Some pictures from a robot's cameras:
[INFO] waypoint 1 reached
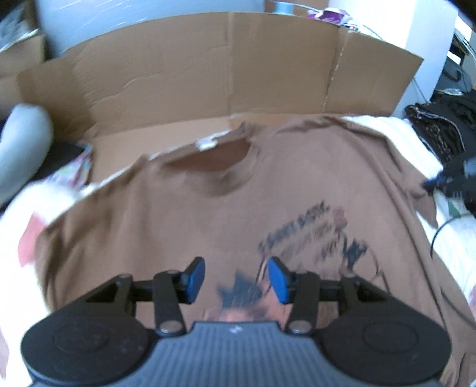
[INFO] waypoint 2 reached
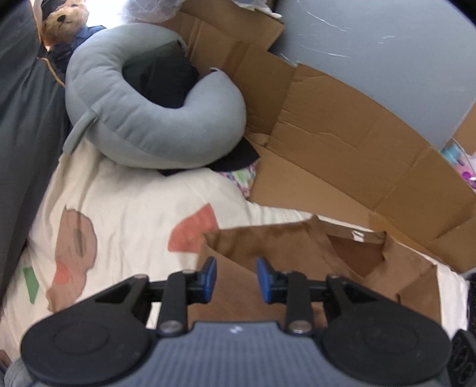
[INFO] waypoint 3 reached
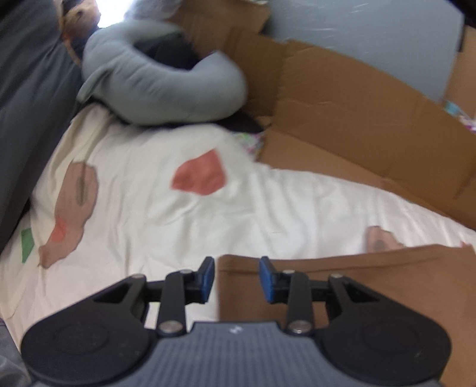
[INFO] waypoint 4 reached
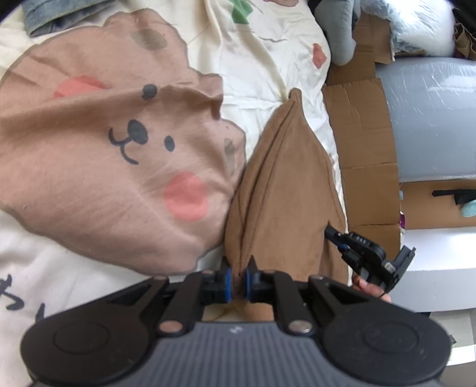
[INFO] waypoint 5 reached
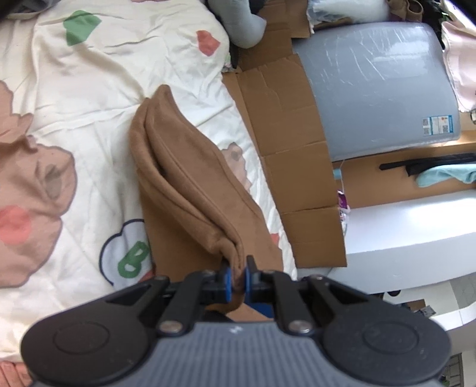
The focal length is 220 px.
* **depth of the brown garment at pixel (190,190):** 15 centimeters
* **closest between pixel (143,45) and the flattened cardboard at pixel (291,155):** pixel (143,45)
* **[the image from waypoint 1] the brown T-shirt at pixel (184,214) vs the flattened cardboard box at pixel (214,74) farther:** the flattened cardboard box
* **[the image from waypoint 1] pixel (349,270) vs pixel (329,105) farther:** pixel (329,105)
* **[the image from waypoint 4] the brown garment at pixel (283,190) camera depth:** 23 centimeters
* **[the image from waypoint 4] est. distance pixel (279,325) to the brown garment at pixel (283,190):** 19 centimeters
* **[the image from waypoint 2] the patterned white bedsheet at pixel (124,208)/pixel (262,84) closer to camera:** the patterned white bedsheet at pixel (124,208)
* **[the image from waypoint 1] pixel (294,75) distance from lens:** 36 centimeters
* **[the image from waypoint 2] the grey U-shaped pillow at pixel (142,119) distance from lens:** 21 centimeters
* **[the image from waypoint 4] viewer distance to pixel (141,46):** 10 centimeters
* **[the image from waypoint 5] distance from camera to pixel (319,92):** 55 centimeters
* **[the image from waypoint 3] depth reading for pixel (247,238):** 24 centimeters
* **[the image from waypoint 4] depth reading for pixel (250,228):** 15 centimeters
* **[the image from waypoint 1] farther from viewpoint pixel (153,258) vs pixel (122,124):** pixel (122,124)
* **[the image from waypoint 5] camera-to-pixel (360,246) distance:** 68 centimeters
